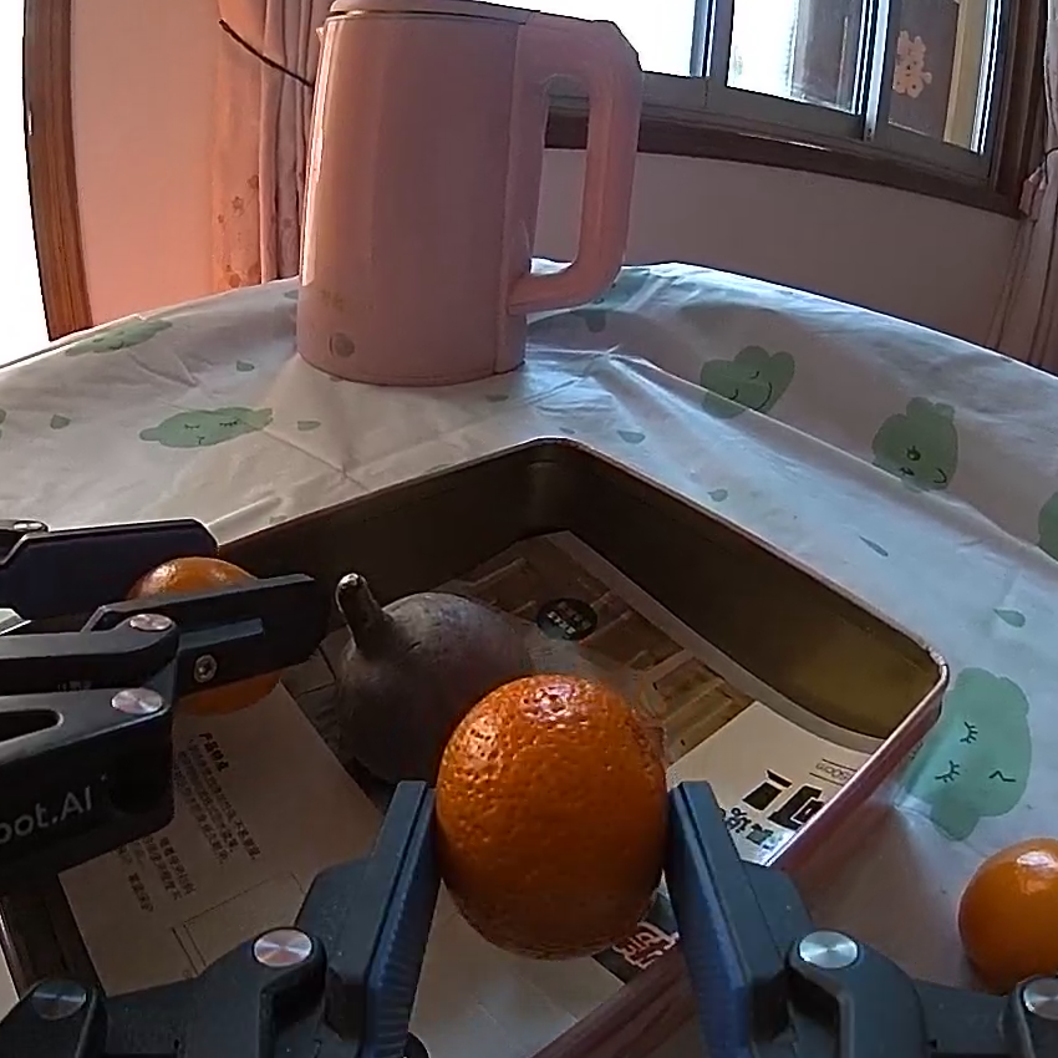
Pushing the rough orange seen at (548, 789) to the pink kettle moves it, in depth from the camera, farther
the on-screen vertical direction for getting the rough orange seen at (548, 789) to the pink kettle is up
